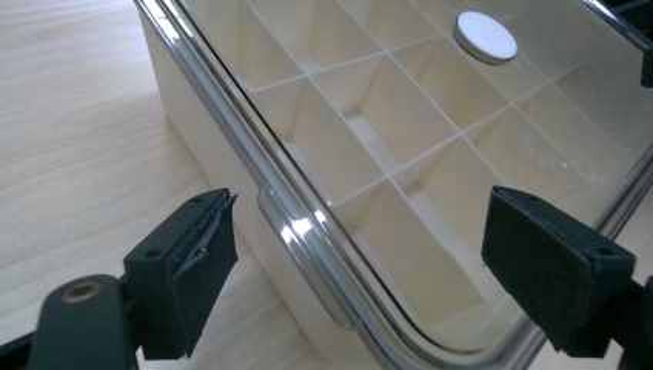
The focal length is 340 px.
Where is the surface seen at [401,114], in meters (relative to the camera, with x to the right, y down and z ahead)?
(0.044, -0.042, 0.200)

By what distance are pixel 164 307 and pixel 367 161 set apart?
0.108m

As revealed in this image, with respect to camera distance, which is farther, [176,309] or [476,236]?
[476,236]

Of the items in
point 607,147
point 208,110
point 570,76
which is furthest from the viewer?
point 570,76

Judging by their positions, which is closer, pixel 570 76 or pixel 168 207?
pixel 168 207

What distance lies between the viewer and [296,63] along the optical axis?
6.42 inches

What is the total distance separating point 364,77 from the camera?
0.197 m

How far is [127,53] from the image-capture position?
0.197 metres

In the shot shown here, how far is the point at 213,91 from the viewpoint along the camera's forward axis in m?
0.101

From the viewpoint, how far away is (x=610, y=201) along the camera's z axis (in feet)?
0.426

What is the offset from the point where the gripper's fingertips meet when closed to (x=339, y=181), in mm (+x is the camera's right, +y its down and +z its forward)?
(-3, -10, 63)

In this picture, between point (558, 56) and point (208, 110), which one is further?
point (558, 56)

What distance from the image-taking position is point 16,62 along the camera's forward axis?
0.569ft

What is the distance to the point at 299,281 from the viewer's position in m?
0.124

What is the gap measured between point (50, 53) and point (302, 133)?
14.5cm

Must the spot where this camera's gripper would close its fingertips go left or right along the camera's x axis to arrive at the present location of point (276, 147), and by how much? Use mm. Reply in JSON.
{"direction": "left", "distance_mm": 24}

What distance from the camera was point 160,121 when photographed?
0.182 meters

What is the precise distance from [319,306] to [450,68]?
0.186 m

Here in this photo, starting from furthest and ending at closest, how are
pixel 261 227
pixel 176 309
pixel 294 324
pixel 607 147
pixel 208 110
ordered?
1. pixel 607 147
2. pixel 294 324
3. pixel 261 227
4. pixel 208 110
5. pixel 176 309

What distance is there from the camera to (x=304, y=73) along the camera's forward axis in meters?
0.162

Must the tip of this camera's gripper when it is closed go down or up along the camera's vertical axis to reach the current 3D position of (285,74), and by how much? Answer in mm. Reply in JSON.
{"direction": "up", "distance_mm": 64}

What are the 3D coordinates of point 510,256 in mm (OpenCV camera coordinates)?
(46, 18, 84)

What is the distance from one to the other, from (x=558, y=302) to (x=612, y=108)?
25.8 cm

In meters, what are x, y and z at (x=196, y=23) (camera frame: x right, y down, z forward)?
(-0.044, -0.055, 0.113)

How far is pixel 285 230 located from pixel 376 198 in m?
0.074

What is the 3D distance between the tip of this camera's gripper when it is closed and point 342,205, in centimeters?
2.3

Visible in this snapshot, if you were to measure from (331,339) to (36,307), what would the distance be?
0.375 ft
